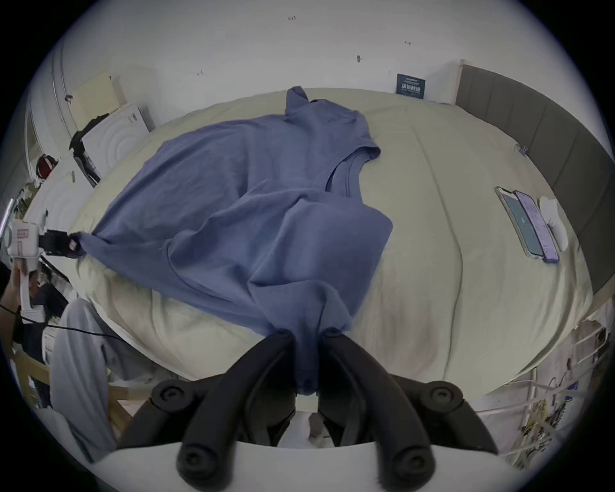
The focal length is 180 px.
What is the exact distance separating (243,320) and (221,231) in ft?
0.28

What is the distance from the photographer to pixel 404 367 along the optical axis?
103 millimetres

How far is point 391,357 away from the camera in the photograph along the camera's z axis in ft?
0.36

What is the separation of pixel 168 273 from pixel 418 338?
23.1cm

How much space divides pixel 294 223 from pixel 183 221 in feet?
0.52

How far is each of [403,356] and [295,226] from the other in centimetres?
13.6

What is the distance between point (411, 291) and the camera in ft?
0.44

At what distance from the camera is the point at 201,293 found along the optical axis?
141 millimetres

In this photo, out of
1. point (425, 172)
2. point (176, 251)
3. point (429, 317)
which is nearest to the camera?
point (429, 317)

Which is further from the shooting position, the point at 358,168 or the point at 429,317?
the point at 358,168

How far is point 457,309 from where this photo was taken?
0.390ft

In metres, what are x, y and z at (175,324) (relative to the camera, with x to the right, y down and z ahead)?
(-0.124, 0.073, 0.131)

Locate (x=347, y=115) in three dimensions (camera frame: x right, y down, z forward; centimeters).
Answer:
(8.4, -27.7, 31.5)

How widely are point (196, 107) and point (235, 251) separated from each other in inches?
55.64

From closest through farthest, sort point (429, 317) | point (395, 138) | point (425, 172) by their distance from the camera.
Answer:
1. point (429, 317)
2. point (425, 172)
3. point (395, 138)

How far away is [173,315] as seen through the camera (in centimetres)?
13.7

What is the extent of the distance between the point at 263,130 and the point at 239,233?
0.28 m

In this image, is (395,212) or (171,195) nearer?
(395,212)

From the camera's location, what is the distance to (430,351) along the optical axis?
0.11 meters

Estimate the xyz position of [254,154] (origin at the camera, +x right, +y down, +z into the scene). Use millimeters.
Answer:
(-85, -147, 261)

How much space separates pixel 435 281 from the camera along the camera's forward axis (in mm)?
136

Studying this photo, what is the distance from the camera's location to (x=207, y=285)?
138 mm
